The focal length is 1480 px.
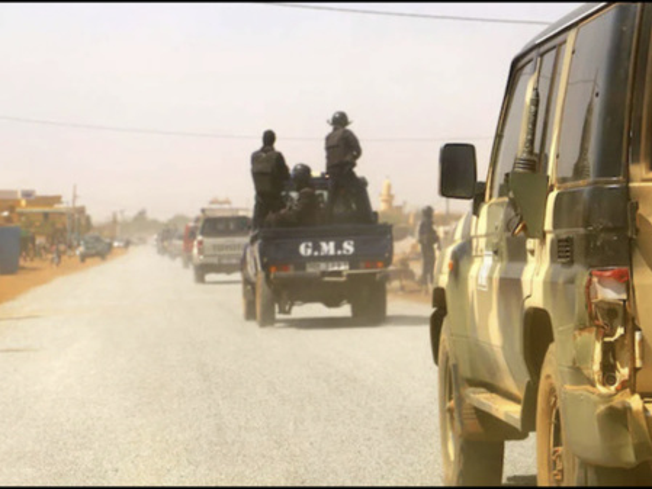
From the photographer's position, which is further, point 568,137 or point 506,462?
point 506,462

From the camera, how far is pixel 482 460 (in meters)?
7.56

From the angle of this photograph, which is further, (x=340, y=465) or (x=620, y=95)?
(x=340, y=465)

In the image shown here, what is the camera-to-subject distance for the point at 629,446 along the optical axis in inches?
195

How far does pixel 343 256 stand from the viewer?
21412mm

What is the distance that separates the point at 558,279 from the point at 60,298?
30.8 meters

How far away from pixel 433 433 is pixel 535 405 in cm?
374

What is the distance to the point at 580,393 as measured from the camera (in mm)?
5149

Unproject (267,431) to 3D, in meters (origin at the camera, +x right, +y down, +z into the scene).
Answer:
(-0.39, 1.27, 10.02)

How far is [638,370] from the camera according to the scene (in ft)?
16.6

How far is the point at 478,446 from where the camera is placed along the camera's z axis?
7.55 meters

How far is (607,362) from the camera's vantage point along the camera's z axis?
504 cm

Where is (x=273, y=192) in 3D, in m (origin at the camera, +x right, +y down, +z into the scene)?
(-0.75, -0.75, 21.17)

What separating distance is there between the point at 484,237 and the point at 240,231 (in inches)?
1255

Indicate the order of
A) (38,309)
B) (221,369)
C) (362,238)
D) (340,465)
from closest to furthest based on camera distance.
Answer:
(340,465)
(221,369)
(362,238)
(38,309)

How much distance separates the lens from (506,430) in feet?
24.3

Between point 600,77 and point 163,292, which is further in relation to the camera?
point 163,292

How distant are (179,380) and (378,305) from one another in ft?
29.3

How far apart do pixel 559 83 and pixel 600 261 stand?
1.21 metres

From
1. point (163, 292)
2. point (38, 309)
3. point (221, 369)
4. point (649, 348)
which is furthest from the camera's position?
point (163, 292)

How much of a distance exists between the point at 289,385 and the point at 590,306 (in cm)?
824

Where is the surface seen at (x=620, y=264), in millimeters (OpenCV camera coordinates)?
(1019, 70, 5082)

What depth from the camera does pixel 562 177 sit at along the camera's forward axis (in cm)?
573
